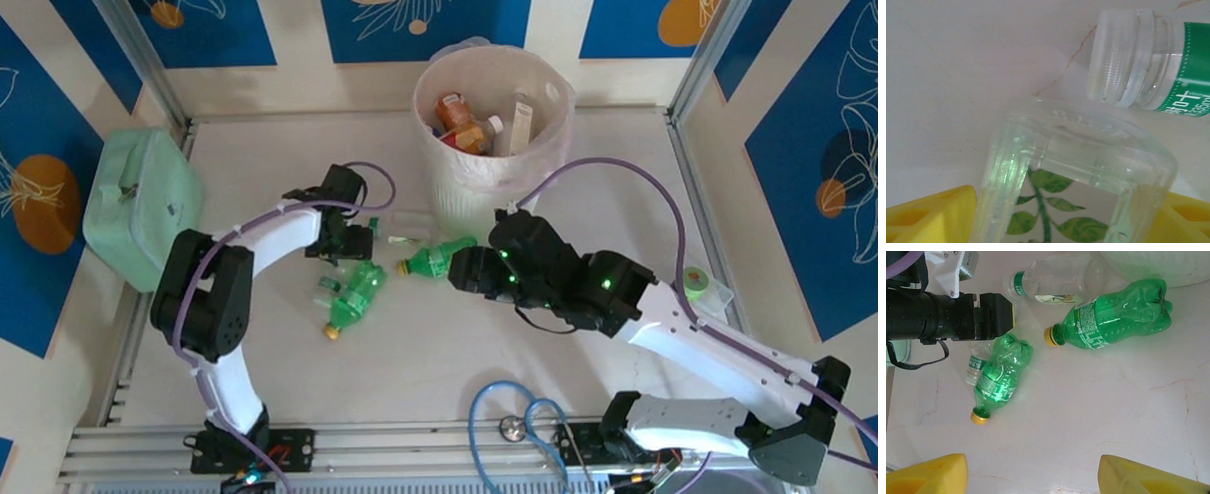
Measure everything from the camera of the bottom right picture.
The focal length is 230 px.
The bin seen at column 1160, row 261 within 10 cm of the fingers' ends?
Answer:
no
